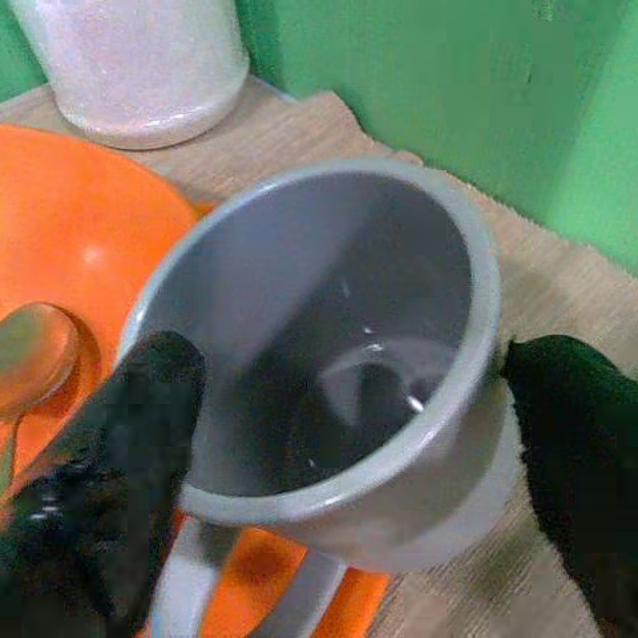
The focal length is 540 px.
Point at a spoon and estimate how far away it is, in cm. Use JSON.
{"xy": [24, 362], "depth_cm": 19.8}
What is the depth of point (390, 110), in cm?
23.9
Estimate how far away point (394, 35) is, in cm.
21.3
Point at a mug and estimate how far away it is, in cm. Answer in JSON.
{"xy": [335, 295], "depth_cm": 15.1}
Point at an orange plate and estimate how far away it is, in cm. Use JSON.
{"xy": [13, 186], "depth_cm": 22.0}
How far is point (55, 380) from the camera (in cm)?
19.5
